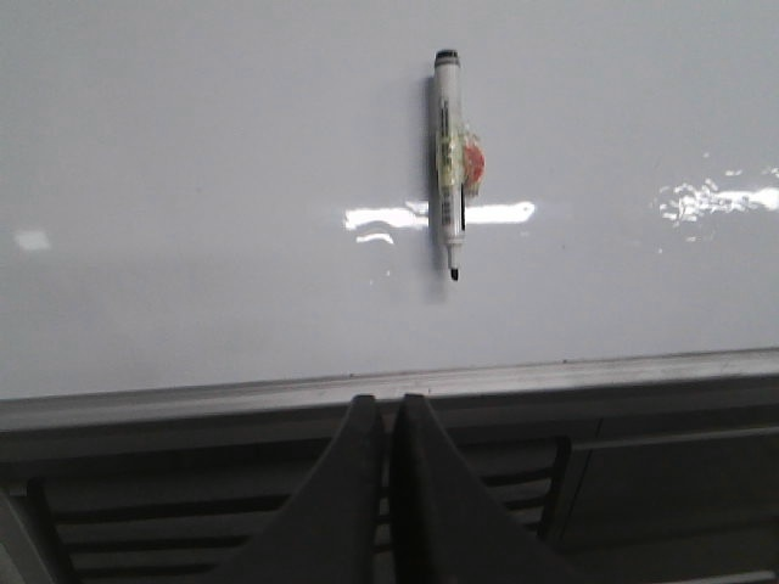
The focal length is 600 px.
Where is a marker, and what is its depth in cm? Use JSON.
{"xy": [450, 128], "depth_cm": 35.1}
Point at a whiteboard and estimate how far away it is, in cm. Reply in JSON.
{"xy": [217, 183], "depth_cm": 35.7}
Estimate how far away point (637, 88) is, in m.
0.39
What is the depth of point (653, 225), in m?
0.39
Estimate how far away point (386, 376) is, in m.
0.37
